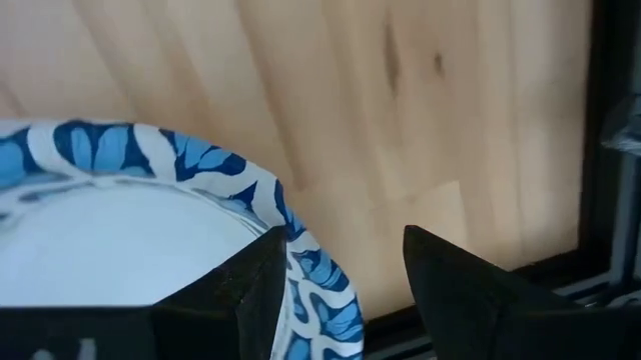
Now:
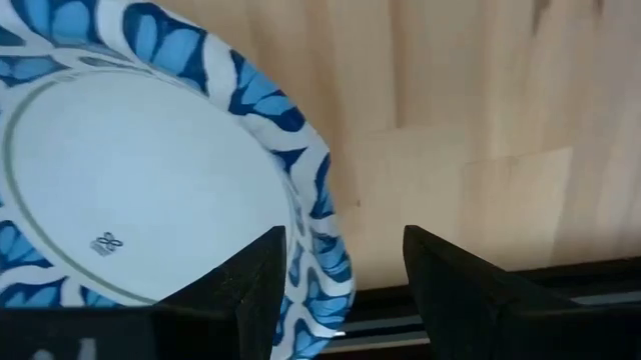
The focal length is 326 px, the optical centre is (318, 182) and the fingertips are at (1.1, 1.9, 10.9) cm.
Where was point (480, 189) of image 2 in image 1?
[390, 229]
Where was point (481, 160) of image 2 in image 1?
[383, 204]
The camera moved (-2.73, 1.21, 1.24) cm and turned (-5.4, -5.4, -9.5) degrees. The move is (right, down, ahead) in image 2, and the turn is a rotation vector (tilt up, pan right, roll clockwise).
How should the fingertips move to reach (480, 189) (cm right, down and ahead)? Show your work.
In image 1: (390, 229)
Lens distortion: small
Without the rotation = (390, 229) rotated by (5.4, 5.4, 9.5) degrees = (415, 213)
Parallax in x = 415 − 480 = -65 px
Pixels from centre = 415 − 318 = 97 px
Depth = (focal length × move right − pixels from centre × move ahead) / parallax = (326 × (-2.73) − 97 × 1.24) / (-65) = (-889.98 − 120.28) / (-65) = -1010.26 / (-65) = 15.5 cm
Right of the camera = (x − centre x) × depth / focal length = (480 − 318) × 15.5 / 326 = 7.7 cm
Down from the camera = (y − centre y) × depth / focal length = (189 − 182) × 15.5 / 326 = 0.3 cm
Offset = (right, down, depth) − fingertips = (7.7, 0.3, 15.5) − (1.1, 1.9, 10.9) = (6.6, -1.6, 4.6) cm
Is that point where the fingertips would close? no
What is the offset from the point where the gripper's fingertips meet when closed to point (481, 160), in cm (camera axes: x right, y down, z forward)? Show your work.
In image 1: (383, 204)
Lens distortion: small
Without the rotation = (383, 204) rotated by (5.4, 5.4, 9.5) degrees = (413, 187)
Parallax in x = 413 − 481 = -68 px
Pixels from centre = 413 − 318 = 95 px
Depth = (focal length × move right − pixels from centre × move ahead) / parallax = (326 × (-2.73) − 95 × 1.24) / (-68) = (-889.98 − 117.8) / (-68) = -1007.78 / (-68) = 14.8 cm
Right of the camera = (x − centre x) × depth / focal length = (481 − 318) × 14.8 / 326 = 7.4 cm
Down from the camera = (y − centre y) × depth / focal length = (160 − 182) × 14.8 / 326 = -1.0 cm
Offset = (right, down, depth) − fingertips = (7.4, -1.0, 14.8) − (1.1, 1.9, 10.9) = (6.3, -2.9, 3.9) cm
Is that point where the fingertips would close? no
